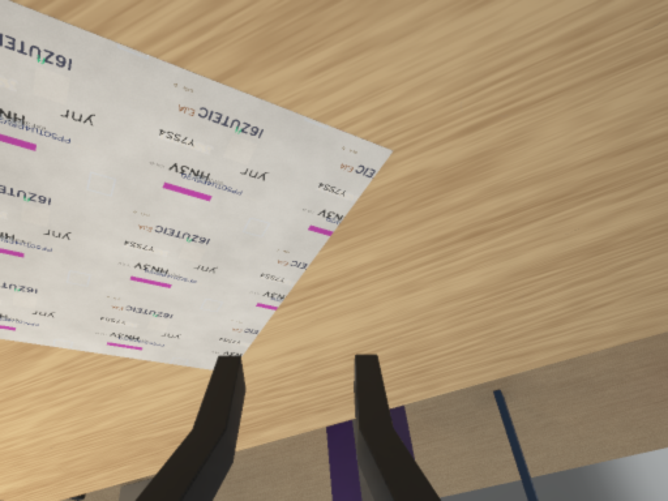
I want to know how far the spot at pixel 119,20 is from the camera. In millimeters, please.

229

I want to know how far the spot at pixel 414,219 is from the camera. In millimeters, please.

349

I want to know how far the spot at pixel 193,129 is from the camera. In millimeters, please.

277

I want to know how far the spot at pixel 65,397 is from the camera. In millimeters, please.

498

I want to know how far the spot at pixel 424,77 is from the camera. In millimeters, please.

266

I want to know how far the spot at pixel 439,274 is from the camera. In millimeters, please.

401

